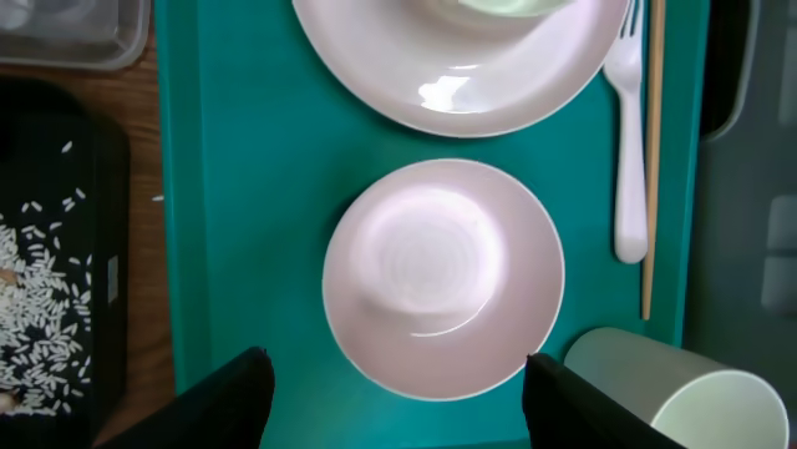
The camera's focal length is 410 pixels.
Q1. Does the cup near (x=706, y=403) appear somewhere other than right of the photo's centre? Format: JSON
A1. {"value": "no"}

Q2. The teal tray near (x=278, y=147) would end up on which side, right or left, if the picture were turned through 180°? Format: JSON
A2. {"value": "right"}

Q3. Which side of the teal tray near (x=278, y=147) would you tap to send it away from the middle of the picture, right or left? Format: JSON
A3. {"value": "right"}

